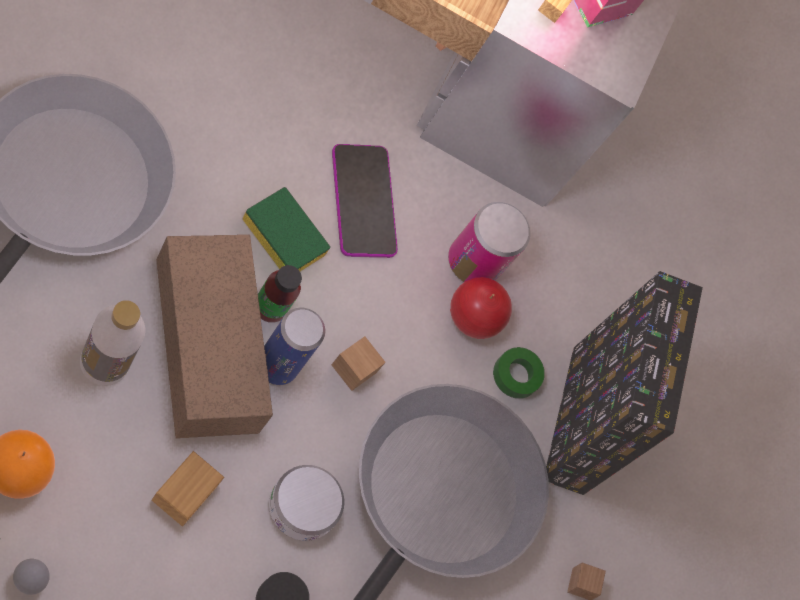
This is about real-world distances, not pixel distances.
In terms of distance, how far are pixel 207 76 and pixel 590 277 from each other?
1.843ft

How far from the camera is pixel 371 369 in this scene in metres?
2.198

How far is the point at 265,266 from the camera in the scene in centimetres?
225.2

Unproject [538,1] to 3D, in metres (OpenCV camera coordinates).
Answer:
(0.165, -0.355, 2.160)

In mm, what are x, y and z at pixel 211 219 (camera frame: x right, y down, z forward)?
(-234, -100, 2253)

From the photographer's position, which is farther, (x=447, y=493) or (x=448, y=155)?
(x=448, y=155)

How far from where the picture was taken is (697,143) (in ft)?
8.238

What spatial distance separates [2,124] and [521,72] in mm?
629

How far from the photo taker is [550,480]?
2.249 m

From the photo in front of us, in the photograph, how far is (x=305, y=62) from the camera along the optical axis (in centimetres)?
237.4

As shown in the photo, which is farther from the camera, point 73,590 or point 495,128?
point 495,128

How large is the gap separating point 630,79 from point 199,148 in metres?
0.545

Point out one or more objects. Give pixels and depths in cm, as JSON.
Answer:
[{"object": "can", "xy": [306, 502], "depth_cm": 211.9}, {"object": "ball", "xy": [31, 576], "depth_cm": 199.1}]

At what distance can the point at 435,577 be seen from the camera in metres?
2.170

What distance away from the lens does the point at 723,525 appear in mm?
2309

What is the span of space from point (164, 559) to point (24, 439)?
21.5 centimetres

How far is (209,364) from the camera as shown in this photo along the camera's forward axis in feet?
6.900
